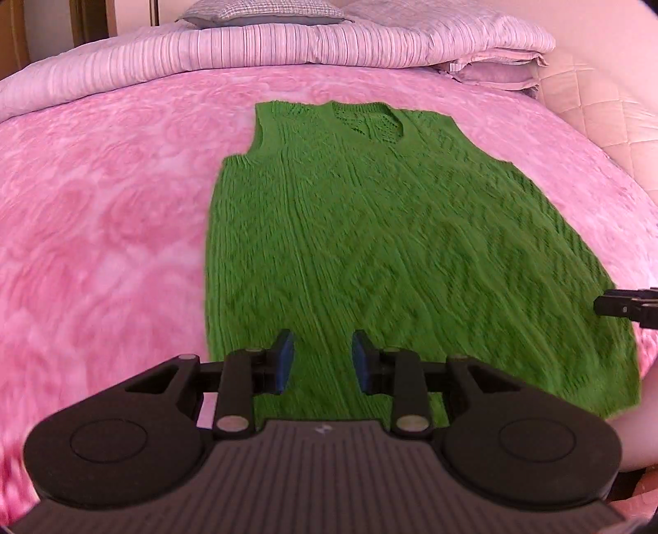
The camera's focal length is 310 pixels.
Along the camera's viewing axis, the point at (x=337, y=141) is 0.36 m out.
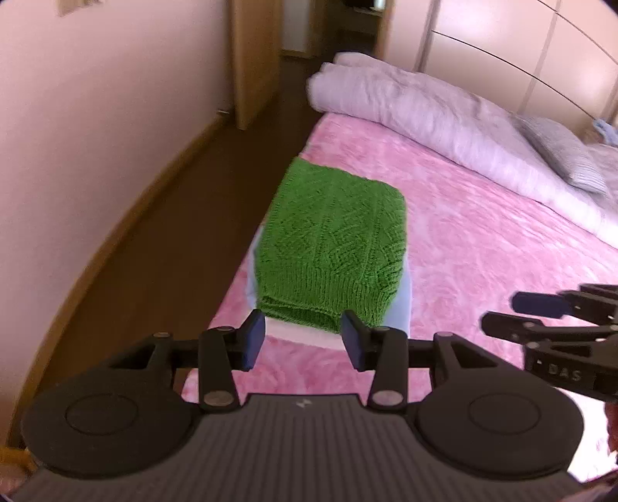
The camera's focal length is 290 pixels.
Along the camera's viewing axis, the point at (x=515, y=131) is 0.84 m out.
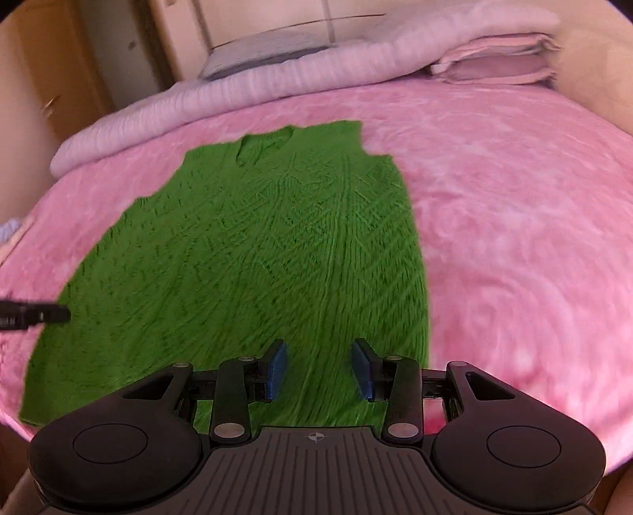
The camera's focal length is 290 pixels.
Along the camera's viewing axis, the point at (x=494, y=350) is 0.16 m out.
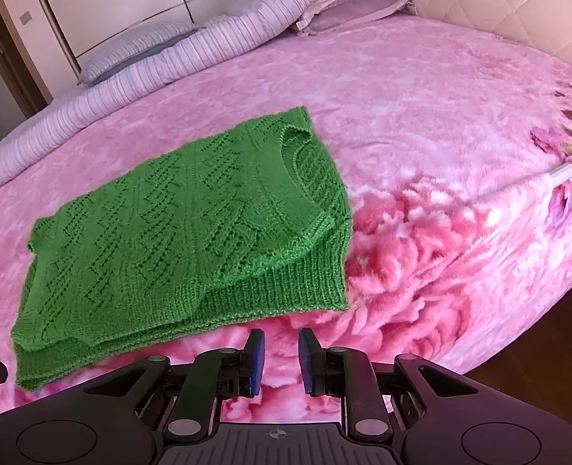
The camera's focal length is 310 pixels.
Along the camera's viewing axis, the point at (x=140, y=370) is 0.08 m out.
